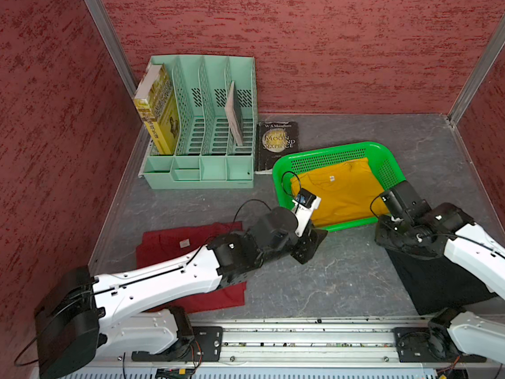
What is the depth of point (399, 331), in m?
0.77
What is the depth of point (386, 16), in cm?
95.8
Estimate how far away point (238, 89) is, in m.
1.13
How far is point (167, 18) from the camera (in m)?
0.97
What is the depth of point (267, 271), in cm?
86.6
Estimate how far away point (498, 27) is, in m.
0.97
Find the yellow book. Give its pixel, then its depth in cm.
(155, 105), 94.6 cm
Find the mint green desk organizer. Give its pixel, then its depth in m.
(215, 97), 1.153 m
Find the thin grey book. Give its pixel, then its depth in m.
(232, 107), 0.997 m
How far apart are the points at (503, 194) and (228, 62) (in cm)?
94.9
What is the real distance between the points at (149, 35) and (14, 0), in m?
0.37
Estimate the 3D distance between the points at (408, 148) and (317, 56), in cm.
45.3
